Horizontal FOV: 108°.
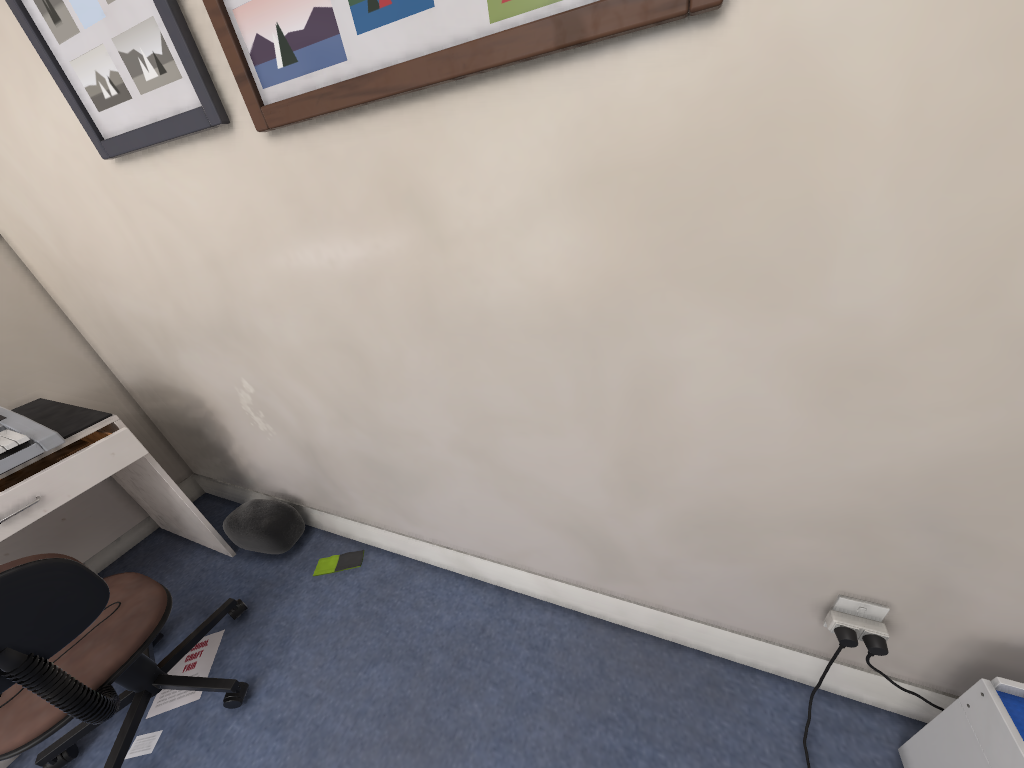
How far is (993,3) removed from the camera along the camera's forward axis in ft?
1.16

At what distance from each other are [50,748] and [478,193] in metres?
1.82

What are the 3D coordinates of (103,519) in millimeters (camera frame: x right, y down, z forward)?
(-1762, 584, 1593)

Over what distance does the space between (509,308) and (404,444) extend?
58.9cm

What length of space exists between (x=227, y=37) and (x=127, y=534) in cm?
210.8

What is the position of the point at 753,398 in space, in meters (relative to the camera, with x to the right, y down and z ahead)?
(0.418, 0.025, 0.640)

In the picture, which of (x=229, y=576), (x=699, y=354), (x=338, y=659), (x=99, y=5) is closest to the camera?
(x=699, y=354)

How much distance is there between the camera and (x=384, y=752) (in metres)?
0.98

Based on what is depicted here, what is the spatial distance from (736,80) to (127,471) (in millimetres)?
2189

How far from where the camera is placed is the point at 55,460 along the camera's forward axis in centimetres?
125.0

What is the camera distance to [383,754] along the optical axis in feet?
3.19

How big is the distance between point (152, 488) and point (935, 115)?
2280 millimetres

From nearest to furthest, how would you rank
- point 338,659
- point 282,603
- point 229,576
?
point 338,659
point 282,603
point 229,576

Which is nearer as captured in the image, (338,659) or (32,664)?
(32,664)

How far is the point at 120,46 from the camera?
28.19 inches

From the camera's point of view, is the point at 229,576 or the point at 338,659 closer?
the point at 338,659

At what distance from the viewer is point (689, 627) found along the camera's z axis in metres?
1.03

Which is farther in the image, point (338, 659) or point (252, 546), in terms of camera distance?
point (252, 546)

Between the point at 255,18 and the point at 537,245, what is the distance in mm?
578

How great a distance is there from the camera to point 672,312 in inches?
24.13

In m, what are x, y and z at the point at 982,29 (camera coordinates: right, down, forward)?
(0.461, -0.348, 0.362)

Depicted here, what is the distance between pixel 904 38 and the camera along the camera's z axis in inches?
15.04

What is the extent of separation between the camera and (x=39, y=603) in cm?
70.1
